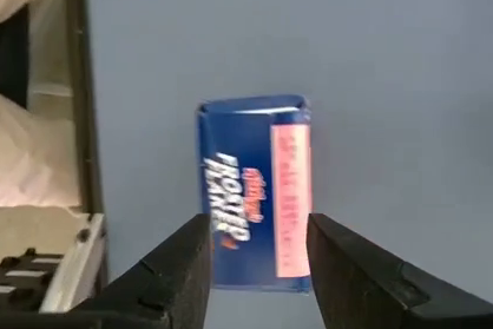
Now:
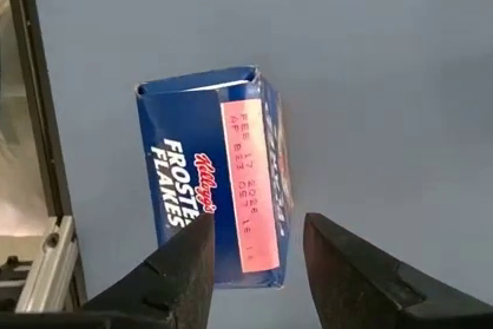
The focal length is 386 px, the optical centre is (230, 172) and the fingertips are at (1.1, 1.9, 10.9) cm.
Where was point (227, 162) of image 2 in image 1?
[272, 177]
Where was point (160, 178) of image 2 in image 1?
[211, 187]
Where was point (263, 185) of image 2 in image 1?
[304, 201]
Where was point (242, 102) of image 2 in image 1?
[292, 126]
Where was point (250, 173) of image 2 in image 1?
[293, 190]
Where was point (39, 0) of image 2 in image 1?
[93, 11]
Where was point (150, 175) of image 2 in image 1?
[200, 183]
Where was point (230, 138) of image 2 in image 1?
[278, 157]
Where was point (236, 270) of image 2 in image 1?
[271, 275]
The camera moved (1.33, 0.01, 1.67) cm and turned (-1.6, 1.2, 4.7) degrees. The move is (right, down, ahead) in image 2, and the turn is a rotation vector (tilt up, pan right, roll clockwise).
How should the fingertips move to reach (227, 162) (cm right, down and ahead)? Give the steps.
Same point in image 1: (272, 177)
Lens distortion: small
Corrected for the turn = (272, 177) rotated by (1.6, -1.2, -4.7) degrees = (264, 163)
Parallax in x = 264 - 227 = 37 px
Pixels from centre = 264 - 230 = 34 px
Depth = (focal length * move right - pixels from centre * move ahead) / parallax = (386 * 1.33 - 34 * 1.67) / 37 = (513.38 - 56.78) / 37 = 456.6 / 37 = 12.3 cm
Right of the camera = (x - centre x) * depth / focal length = (227 - 230) * 12.3 / 386 = -0.1 cm
Down from the camera = (y - centre y) * depth / focal length = (162 - 172) * 12.3 / 386 = -0.3 cm
From the fingertips = (right, down, depth) - fingertips = (-0.1, -0.3, 12.3) - (1.1, 1.9, 10.9) = (-1.2, -2.2, 1.4) cm
Would the fingertips close on that exact spot? no
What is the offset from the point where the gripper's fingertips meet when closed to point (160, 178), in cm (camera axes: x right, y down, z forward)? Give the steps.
Same point in image 1: (211, 187)
Lens distortion: small
Corrected for the turn = (211, 187) rotated by (1.6, -1.2, -4.7) degrees = (204, 178)
Parallax in x = 204 - 160 = 44 px
Pixels from centre = 204 - 230 = -26 px
Depth = (focal length * move right - pixels from centre * move ahead) / parallax = (386 * 1.33 - (-26) * 1.67) / 44 = (513.38 - (-43.42)) / 44 = 556.8 / 44 = 12.7 cm
Right of the camera = (x - centre x) * depth / focal length = (160 - 230) * 12.7 / 386 = -2.3 cm
Down from the camera = (y - centre y) * depth / focal length = (178 - 172) * 12.7 / 386 = 0.2 cm
From the fingertips = (right, down, depth) - fingertips = (-2.3, 0.2, 12.7) - (1.1, 1.9, 10.9) = (-3.4, -1.7, 1.8) cm
Would the fingertips close on that exact spot? no
